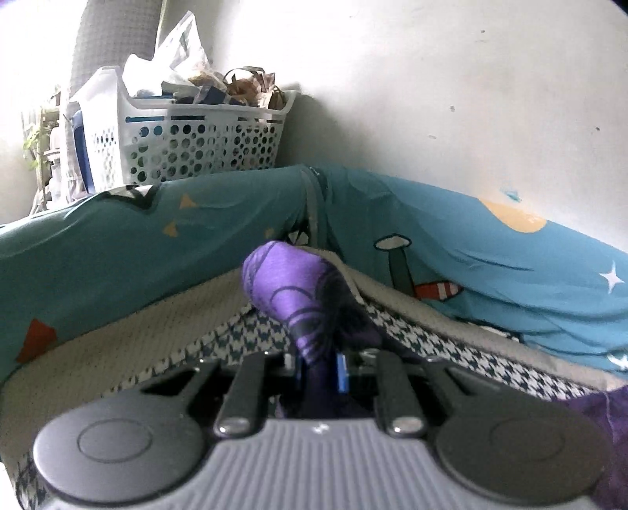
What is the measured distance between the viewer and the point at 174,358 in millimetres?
263

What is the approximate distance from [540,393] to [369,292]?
0.907 ft

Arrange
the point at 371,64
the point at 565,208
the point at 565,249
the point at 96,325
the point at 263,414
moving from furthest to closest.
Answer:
the point at 371,64, the point at 565,208, the point at 565,249, the point at 96,325, the point at 263,414

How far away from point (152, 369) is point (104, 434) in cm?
23.6

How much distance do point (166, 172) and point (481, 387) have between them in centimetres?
44.6

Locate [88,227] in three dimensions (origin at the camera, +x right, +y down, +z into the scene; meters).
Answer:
(-0.222, -0.041, 0.213)

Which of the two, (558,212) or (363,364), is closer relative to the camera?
(363,364)

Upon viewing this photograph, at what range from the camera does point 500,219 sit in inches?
14.00

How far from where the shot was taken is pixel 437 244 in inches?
15.64

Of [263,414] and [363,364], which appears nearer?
[263,414]

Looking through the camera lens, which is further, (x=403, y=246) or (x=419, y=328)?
(x=403, y=246)

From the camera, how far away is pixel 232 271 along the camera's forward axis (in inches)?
14.94

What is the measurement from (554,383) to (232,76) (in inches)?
31.90

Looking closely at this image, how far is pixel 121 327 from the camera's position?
25.5 centimetres

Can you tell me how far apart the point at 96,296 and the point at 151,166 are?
0.691 ft

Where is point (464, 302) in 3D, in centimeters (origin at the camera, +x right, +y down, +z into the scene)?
(20.5, 4.7, 38.1)

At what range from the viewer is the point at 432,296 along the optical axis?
1.345 ft

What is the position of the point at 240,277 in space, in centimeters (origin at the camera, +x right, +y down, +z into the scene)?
(-10.8, 1.1, 38.2)

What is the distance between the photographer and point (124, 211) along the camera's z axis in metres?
0.25

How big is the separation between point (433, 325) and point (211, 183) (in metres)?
0.34

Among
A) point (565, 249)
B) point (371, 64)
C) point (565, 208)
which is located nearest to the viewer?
point (565, 249)

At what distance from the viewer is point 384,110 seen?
1.557ft

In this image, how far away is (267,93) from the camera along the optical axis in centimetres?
52.3
